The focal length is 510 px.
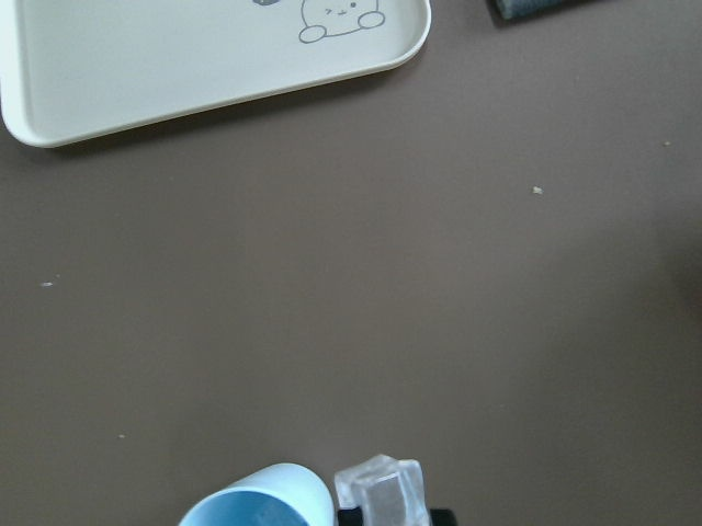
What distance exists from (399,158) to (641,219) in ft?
0.503

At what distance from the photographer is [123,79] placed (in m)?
0.363

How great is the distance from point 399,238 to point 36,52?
304 millimetres

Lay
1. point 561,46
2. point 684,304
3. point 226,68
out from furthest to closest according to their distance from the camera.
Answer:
1. point 226,68
2. point 561,46
3. point 684,304

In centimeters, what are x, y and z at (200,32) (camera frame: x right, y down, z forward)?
(-10.8, -16.3, 36.1)

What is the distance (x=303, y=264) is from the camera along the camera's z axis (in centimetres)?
33.2

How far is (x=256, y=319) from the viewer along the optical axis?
0.331 metres

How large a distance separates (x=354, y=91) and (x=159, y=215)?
0.158m

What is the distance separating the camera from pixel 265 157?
34.4cm

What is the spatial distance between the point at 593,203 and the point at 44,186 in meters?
0.374

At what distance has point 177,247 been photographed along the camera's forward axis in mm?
344

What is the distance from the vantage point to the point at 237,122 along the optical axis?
0.350m

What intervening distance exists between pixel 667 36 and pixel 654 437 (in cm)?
24.9

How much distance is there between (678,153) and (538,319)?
0.135 meters

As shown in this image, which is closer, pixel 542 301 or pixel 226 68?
pixel 542 301

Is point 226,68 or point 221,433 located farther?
point 226,68

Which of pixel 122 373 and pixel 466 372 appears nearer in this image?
pixel 466 372

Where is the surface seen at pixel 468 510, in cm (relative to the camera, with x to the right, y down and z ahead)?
(6.9, 14.8, 30.1)

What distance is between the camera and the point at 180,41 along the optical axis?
362mm

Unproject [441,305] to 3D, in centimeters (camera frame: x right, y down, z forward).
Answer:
(5.6, 2.8, 31.8)

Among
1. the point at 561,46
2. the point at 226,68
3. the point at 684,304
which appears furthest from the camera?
the point at 226,68

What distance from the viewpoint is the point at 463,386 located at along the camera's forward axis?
0.310 meters

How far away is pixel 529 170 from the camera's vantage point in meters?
0.322
